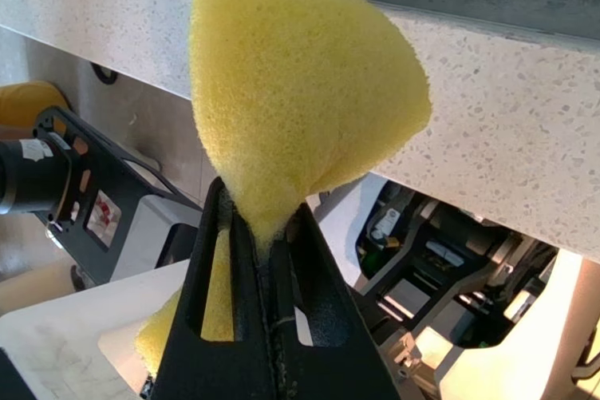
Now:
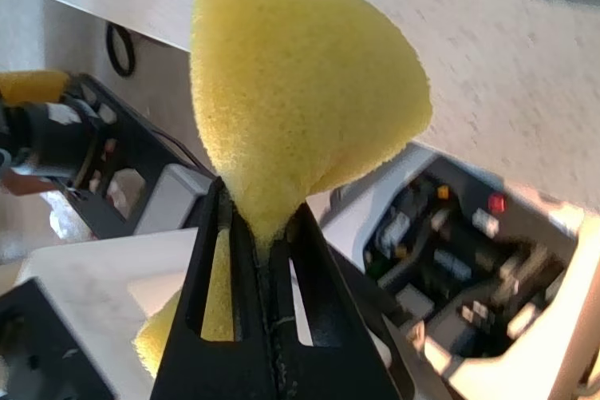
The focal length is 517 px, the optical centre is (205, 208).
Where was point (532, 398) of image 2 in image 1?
[533, 379]
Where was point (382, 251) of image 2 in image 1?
[376, 244]
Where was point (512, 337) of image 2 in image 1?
[511, 320]
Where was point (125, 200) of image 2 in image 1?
[106, 229]
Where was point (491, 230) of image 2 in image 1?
[480, 217]
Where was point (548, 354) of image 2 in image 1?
[545, 336]
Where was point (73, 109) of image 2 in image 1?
[46, 143]
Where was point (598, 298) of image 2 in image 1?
[590, 279]
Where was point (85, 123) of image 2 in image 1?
[59, 156]
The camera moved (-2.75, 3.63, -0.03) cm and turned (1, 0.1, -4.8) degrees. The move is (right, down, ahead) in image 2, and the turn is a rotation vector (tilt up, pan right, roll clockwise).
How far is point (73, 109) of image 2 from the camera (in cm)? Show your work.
Same point in image 1: (46, 143)
Lens distortion: small
With the camera's turn undone = (46, 143) rotated by (-1, -0.1, 4.8) degrees = (51, 139)
Parallax in y = 139 - 109 = 30 px
Pixels from centre = 139 - 208 = -69 px
Depth = (focal length * move down - pixels from centre * move ahead) / parallax = (517 * 3.63 - (-69) * (-0.03)) / 30 = (1876.71 - 2.07) / 30 = 1874.64 / 30 = 62.5 cm
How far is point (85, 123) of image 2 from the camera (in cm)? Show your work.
Same point in image 1: (59, 156)
Lens distortion: small
With the camera's turn undone = (59, 156) rotated by (-1, -0.1, 4.8) degrees = (63, 153)
Parallax in y = 153 - 123 = 30 px
Pixels from centre = 153 - 208 = -55 px
Depth = (focal length * move down - pixels from centre * move ahead) / parallax = (517 * 3.63 - (-55) * (-0.03)) / 30 = (1876.71 - 1.65) / 30 = 1875.06 / 30 = 62.5 cm
